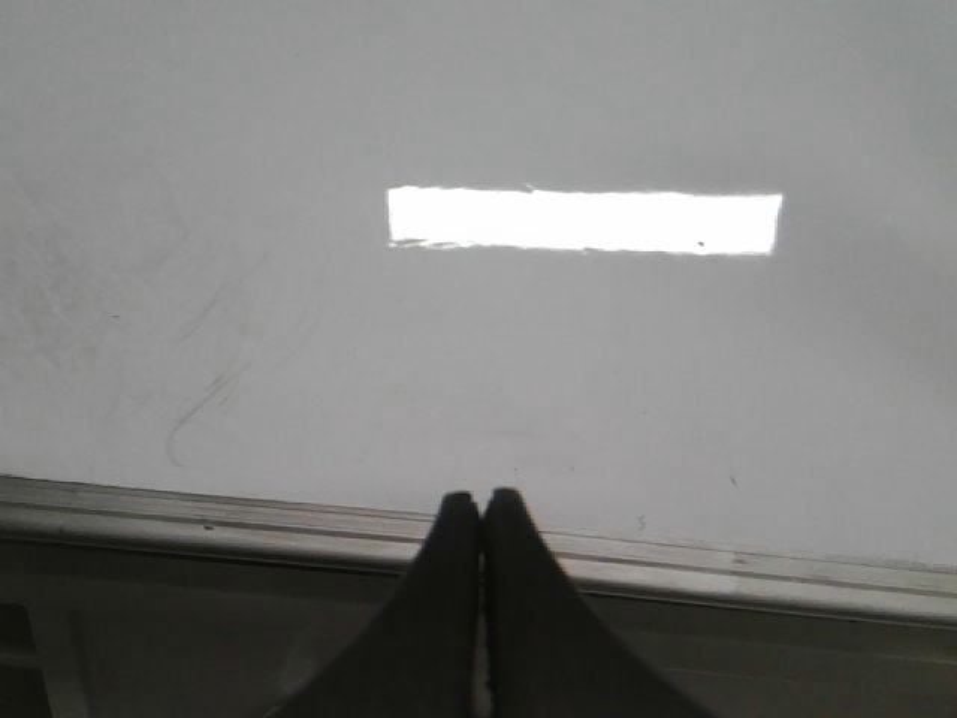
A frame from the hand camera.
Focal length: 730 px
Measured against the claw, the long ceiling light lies right.
